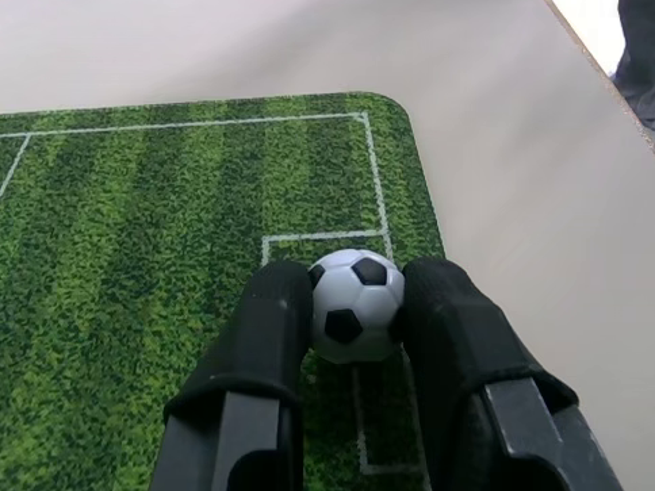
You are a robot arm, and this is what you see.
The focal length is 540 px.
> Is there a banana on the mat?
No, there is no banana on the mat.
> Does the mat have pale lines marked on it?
Yes, it does.
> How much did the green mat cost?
Can't tell from the photo.
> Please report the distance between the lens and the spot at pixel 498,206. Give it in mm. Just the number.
142
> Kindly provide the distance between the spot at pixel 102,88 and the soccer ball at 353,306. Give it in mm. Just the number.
150
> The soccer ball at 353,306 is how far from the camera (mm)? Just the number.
92
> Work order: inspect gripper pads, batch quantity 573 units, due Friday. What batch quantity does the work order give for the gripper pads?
573 units
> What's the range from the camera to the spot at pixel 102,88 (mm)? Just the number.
194
